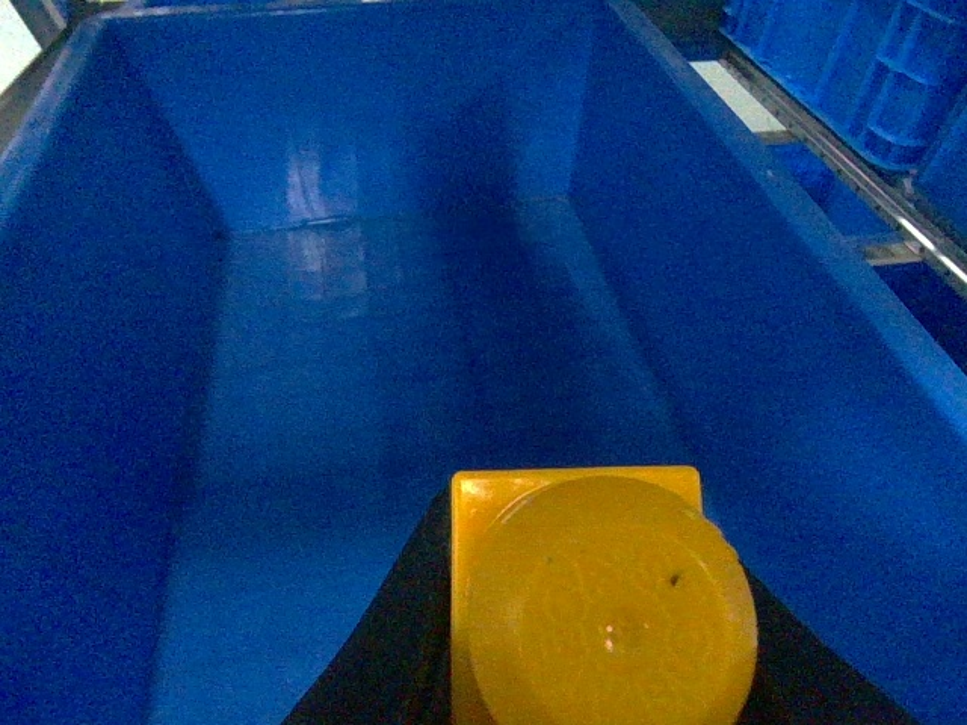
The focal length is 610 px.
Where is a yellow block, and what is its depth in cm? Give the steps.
Position in the image: (602, 606)
Opposite edges: (451, 595), (751, 595)
Size in pixels = 751 - 451 = 300 px
Real size: about 3.3 cm
Distance = focal length * real size / size in pixels = 610 * 3.3 / 300 = 6.7 cm
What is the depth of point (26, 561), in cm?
22.8
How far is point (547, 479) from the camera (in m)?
0.074
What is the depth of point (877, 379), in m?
0.217
